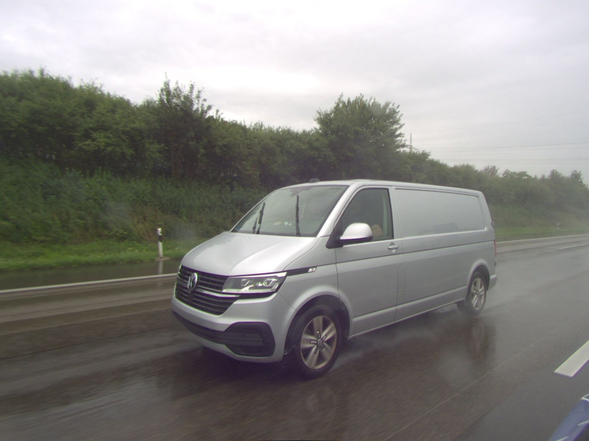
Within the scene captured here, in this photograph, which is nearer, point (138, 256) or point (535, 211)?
point (138, 256)

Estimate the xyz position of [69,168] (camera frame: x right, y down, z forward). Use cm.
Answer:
(-975, -219, 1598)

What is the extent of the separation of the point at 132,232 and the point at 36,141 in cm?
649

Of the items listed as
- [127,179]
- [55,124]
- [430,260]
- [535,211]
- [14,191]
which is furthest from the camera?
[535,211]

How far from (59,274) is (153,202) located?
526 cm

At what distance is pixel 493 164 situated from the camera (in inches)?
2049

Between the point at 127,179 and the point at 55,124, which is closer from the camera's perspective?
the point at 55,124

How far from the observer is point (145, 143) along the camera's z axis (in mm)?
18563

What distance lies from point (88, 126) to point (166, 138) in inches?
188

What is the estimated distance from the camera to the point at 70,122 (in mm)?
16730

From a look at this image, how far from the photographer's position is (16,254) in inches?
489

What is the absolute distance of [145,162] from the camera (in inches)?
789

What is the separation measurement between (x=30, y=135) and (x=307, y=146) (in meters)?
15.6

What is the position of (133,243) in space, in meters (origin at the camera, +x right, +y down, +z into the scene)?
(-6.61, 0.90, 15.14)

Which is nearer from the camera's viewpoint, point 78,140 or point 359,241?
point 359,241

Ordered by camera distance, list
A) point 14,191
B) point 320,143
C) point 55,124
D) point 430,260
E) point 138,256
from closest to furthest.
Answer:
point 430,260
point 138,256
point 14,191
point 55,124
point 320,143

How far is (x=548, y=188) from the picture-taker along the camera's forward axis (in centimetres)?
5474

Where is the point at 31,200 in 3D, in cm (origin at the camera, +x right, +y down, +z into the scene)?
(-1002, -73, 1407)

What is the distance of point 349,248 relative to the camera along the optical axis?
12.0 ft

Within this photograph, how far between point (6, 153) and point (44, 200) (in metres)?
3.90

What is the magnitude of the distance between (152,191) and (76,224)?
465 centimetres

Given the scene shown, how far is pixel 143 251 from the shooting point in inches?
515

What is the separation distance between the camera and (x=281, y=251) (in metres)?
3.73
